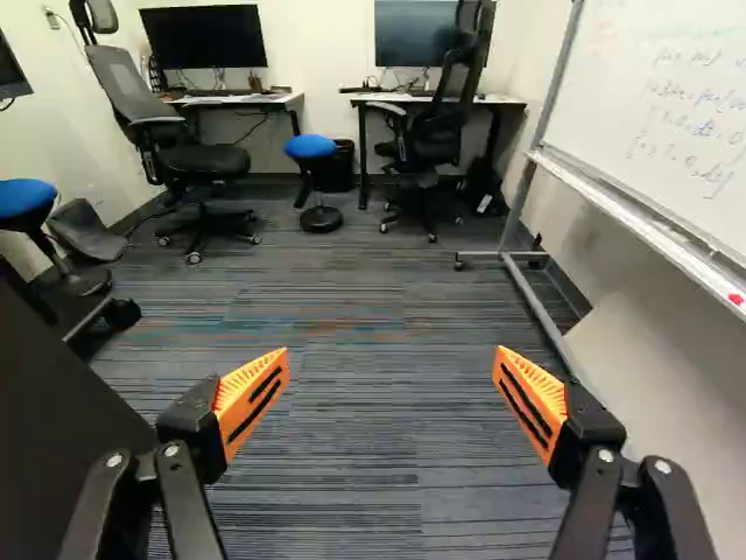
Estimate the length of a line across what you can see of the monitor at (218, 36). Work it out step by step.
True span: about 79.8 cm
Opposite edges: (149, 38), (262, 35)
Apparent span = sqrt((262 - 149)^2 + (38 - 35)^2) = 113 px
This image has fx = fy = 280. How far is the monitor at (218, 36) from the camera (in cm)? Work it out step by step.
Distance = focal length * true span / apparent span = 280 * 79.8 / 113 = 197.7 cm
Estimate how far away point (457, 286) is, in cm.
159.5
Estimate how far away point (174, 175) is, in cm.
148.6
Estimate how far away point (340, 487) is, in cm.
85.4
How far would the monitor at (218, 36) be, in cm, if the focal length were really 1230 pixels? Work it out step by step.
Distance = focal length * true span / apparent span = 1230 * 79.8 / 113 = 868.6 cm
